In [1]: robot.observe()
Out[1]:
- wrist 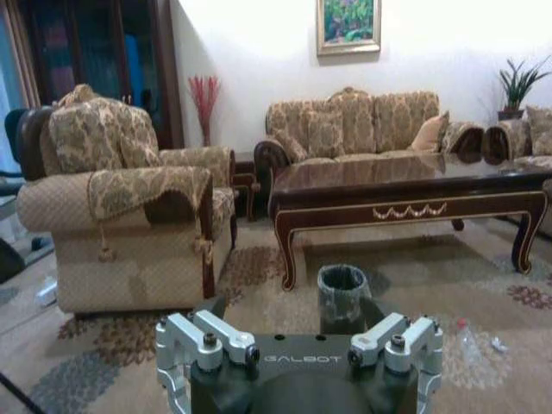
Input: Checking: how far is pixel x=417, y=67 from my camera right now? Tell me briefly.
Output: The range from the camera to pixel x=417, y=67 is 3.43 m.
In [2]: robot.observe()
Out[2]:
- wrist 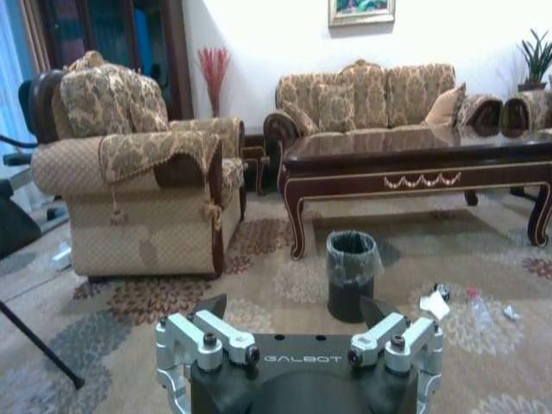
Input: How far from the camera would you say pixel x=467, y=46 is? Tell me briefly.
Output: Pixel x=467, y=46 sits 3.29 m from the camera.
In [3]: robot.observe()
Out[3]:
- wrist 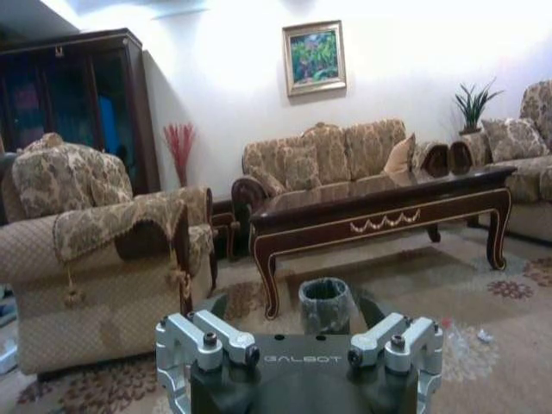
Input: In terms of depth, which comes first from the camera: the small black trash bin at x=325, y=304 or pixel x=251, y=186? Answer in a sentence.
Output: Of the two, the small black trash bin at x=325, y=304 and pixel x=251, y=186, the one nearest the camera is the small black trash bin at x=325, y=304.
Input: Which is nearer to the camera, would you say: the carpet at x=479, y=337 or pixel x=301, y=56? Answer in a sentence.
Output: Comparing the carpet at x=479, y=337 and pixel x=301, y=56, the smaller distance from the camera belongs to the carpet at x=479, y=337.
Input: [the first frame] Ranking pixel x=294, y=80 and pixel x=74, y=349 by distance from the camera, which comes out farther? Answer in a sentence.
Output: Looking at pixel x=294, y=80 and pixel x=74, y=349, the one further back is pixel x=294, y=80.
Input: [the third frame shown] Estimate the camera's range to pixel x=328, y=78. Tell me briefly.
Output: The depth of pixel x=328, y=78 is 3.62 m.
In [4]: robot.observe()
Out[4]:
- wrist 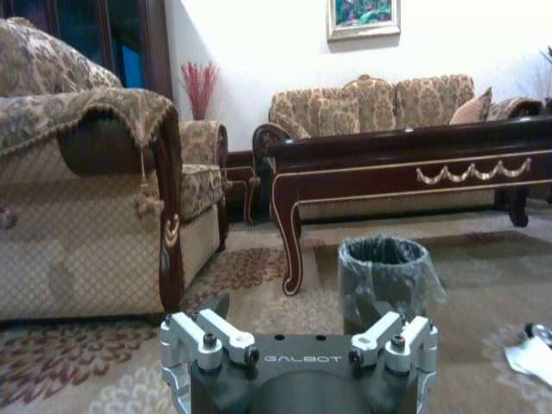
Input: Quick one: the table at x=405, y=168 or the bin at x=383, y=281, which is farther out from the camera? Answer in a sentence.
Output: For the bin at x=383, y=281 versus the table at x=405, y=168, the deeper object is the table.
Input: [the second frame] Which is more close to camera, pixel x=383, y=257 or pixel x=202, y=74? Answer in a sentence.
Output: Between pixel x=383, y=257 and pixel x=202, y=74, the one closer to the camera is pixel x=383, y=257.
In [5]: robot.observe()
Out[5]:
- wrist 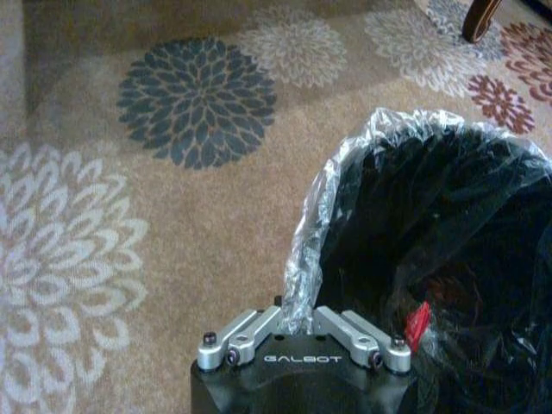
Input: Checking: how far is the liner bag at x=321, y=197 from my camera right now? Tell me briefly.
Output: The liner bag at x=321, y=197 sits 0.18 m from the camera.
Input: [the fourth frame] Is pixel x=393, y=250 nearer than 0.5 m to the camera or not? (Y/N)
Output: N
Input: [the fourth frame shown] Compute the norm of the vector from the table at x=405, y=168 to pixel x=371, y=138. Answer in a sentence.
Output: In the real scene, the table at x=405, y=168 and pixel x=371, y=138 are separated by 0.19 m, point to point.
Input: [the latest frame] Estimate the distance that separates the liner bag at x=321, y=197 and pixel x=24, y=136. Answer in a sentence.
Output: Between the liner bag at x=321, y=197 and pixel x=24, y=136, the distance is 0.65 m.
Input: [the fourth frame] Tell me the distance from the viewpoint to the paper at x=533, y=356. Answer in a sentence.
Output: The paper at x=533, y=356 lies at roughly 0.72 m from the camera.
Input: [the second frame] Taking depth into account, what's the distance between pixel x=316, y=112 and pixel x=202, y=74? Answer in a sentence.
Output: In the real scene, pixel x=316, y=112 and pixel x=202, y=74 are separated by 1.52 m, point to point.
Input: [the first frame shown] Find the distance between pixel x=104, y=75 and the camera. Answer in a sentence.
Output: The estimated depth of pixel x=104, y=75 from the camera is 3.21 m.
